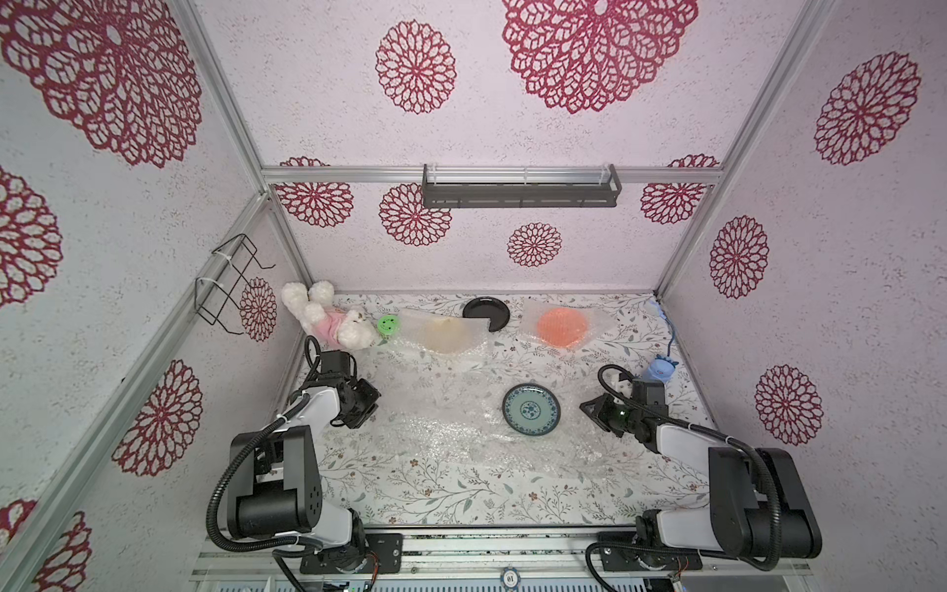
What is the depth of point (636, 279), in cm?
124.8
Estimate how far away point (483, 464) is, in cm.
86.9
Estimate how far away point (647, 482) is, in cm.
85.3
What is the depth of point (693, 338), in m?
1.125
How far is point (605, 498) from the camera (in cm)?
82.9
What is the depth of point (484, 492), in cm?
83.5
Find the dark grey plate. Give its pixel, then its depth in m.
(485, 306), 1.180 m
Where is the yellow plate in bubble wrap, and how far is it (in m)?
(440, 333), 1.100 m
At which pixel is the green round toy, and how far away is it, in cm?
(389, 324), 109.1 cm
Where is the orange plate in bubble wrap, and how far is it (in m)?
(567, 324), 1.108 m
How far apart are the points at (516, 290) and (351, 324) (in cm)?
56.4
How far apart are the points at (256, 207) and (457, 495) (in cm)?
84.7
